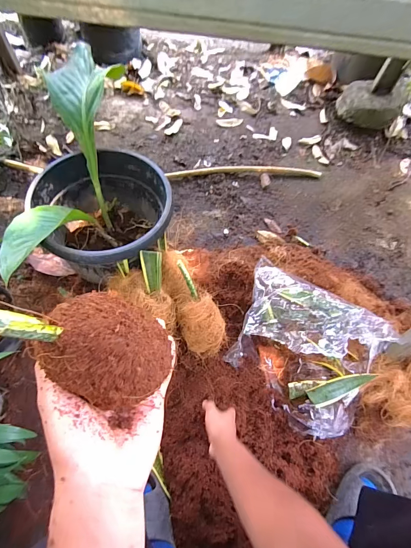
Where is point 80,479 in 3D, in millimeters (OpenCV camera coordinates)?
(-85, 139, 192)

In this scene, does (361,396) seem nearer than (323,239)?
Yes

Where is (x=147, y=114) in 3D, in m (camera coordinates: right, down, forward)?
(-0.237, -0.611, 1.293)

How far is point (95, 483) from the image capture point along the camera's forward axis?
0.194 m

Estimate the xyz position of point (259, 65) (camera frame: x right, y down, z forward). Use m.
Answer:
(0.226, -0.899, 1.515)

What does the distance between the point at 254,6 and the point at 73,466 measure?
1.419ft

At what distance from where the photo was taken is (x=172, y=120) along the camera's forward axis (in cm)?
128.6

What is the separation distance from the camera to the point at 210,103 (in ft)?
4.525

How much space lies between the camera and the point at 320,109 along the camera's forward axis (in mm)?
1416

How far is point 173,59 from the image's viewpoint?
150.7cm

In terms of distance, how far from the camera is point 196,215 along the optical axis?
3.504ft

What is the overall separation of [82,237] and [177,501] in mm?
697

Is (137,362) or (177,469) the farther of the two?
(177,469)

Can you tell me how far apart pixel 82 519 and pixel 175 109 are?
1.399 meters

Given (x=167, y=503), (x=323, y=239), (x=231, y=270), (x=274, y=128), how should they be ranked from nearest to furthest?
(x=167, y=503), (x=231, y=270), (x=323, y=239), (x=274, y=128)

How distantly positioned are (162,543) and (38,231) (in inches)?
26.95

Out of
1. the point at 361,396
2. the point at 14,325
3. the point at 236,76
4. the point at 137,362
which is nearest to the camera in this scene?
the point at 14,325

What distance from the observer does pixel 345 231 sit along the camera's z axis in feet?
3.595

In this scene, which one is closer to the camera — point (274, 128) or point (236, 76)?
point (274, 128)

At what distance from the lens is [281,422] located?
28.46 inches

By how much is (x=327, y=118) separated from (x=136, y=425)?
1.470 metres

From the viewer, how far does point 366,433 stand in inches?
29.69

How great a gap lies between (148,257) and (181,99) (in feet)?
3.130
